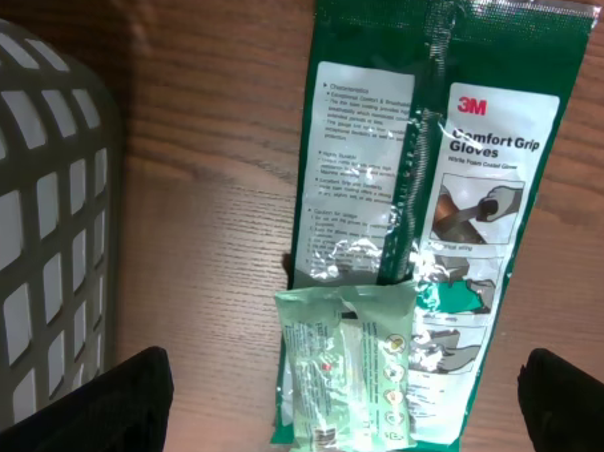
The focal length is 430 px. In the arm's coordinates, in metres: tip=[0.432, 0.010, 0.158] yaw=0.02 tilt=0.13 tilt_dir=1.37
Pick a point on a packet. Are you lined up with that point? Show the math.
Packet: pixel (346, 323)
Spot straight below the gripper: (332, 189)
Offset right in the picture ≈ 0.008 m
Offset up in the picture ≈ -0.075 m
Picture right, in the arm's axes = (cos(yaw), sin(yaw)) = (cos(0.02), sin(0.02)) = (1.000, 0.020)
Picture up, in the arm's axes = (-sin(yaw), cos(yaw)) = (-0.020, 1.000)
Move = offset right × picture right + offset up × picture up = 0.008 × (1.000, 0.020) + (-0.075) × (-0.020, 1.000) = (0.009, -0.075) m
Target = tip + move = (0.432, 0.010) + (0.009, -0.075) = (0.441, -0.065) m
Length of the move = √(0.009² + (-0.075)²) = 0.076 m
Lined up (within 0.02 m)? 0.076 ≥ 0.02, so no
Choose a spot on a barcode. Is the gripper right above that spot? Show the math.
Barcode: pixel (322, 436)
Spot straight below the gripper: (332, 189)
Offset right in the picture ≈ -0.005 m
Offset up in the picture ≈ -0.159 m
Picture right, in the arm's axes = (cos(yaw), sin(yaw)) = (cos(0.02), sin(0.02)) = (1.000, 0.020)
Picture up, in the arm's axes = (-sin(yaw), cos(yaw)) = (-0.020, 1.000)
Move = offset right × picture right + offset up × picture up = -0.005 × (1.000, 0.020) + (-0.159) × (-0.020, 1.000) = (-0.002, -0.159) m
Target = tip + move = (0.432, 0.010) + (-0.002, -0.159) = (0.430, -0.149) m
Length of the move = √((-0.002)² + (-0.159)²) = 0.159 m
Lined up (within 0.02 m)? 0.159 ≥ 0.02, so no
